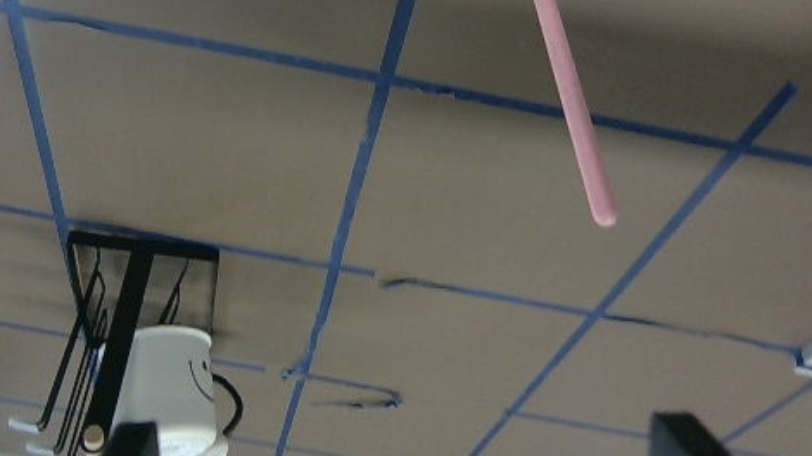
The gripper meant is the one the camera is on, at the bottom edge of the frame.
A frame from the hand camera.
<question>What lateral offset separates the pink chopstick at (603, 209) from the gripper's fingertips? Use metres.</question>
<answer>The horizontal offset in the image from the tool tip to the pink chopstick at (603, 209) is 0.069 m to the right.</answer>
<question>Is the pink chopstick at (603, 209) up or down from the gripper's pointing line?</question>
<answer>For pointing at the pink chopstick at (603, 209), the required vertical shift in the gripper's frame is up.</answer>
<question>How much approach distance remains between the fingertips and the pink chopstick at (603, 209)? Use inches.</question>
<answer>In the gripper's forward direction, the gap from the tips to the pink chopstick at (603, 209) measures 3.5 in.</answer>
